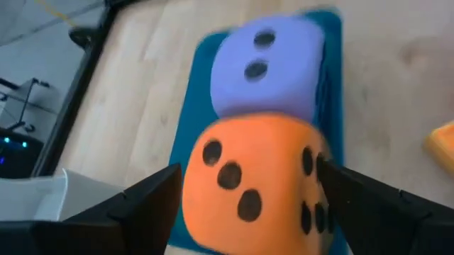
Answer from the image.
**If you crop this photo from the top edge downward, is the purple die near [264, 67] the last of the two to be cut away, compared with the orange die near [259, 180]?**
no

**Treating the image as a 2D array with row 0 at the bottom, is the purple die near [264, 67] in a higher-numbered row than the orange die near [259, 180]?**
yes

